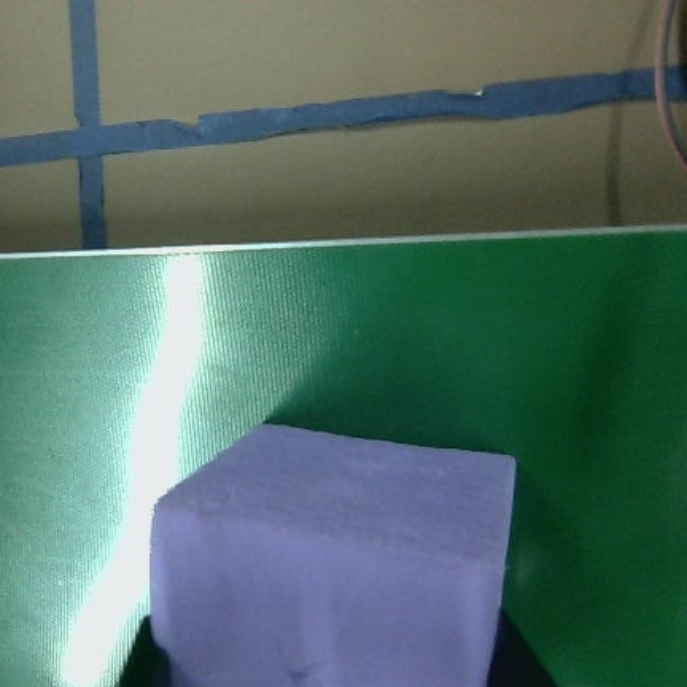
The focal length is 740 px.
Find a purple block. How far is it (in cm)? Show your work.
Pixel: (328, 584)
Edges: (151, 586), (495, 620)
Size in pixels = √((495 - 151)² + (620 - 586)²) = 346 px
True size ≈ 5.9 cm
Depth = focal length · true size / size in pixels = 740 · 5.9 / 346 = 12.6 cm
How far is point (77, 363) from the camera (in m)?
0.185
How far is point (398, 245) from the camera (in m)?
0.155
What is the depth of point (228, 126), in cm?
24.1
